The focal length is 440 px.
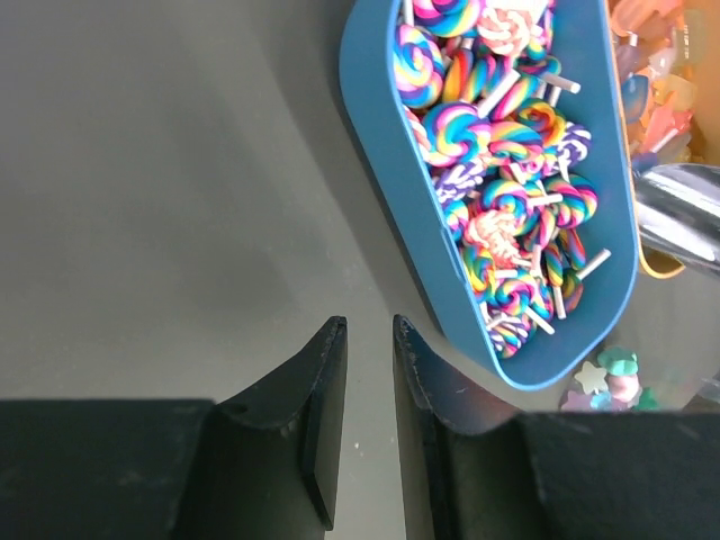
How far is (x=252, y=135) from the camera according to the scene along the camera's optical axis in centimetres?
15.8

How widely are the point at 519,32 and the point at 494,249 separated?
0.089 metres

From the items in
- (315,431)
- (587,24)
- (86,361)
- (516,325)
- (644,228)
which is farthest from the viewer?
(644,228)

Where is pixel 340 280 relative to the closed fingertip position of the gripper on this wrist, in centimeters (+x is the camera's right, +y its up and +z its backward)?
(-1.2, 1.5, -4.1)

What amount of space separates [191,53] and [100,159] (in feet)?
0.147

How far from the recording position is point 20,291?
0.136m

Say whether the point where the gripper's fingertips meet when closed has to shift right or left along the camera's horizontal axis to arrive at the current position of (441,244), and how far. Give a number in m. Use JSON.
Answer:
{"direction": "right", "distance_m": 0.027}

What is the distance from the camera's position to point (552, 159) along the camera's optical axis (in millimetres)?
199

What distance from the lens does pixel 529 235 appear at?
0.710ft

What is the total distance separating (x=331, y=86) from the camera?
0.167 m

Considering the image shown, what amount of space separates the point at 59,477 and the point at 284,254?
0.146 meters

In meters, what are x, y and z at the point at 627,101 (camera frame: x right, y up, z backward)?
(0.132, 0.086, -0.220)

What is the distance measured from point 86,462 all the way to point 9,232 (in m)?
0.134

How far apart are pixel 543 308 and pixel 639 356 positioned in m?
0.173

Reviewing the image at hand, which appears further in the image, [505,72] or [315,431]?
[505,72]

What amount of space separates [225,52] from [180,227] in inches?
2.42

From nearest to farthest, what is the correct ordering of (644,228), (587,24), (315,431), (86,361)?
(315,431), (86,361), (587,24), (644,228)

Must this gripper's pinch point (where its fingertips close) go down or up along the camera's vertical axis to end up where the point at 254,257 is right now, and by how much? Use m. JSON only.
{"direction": "up", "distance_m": 0.024}

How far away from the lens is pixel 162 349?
161 mm

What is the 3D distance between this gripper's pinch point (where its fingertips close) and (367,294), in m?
0.051

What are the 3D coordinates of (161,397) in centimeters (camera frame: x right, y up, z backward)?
(-7.8, -4.8, -16.6)

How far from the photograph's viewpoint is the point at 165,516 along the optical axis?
0.096 feet

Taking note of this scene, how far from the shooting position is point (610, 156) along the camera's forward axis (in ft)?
0.655

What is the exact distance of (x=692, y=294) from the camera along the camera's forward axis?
0.352 m

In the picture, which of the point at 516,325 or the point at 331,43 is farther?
the point at 516,325

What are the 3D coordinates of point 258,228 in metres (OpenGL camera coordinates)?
(-0.041, 0.016, -0.167)

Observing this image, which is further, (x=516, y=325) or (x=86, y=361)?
(x=516, y=325)
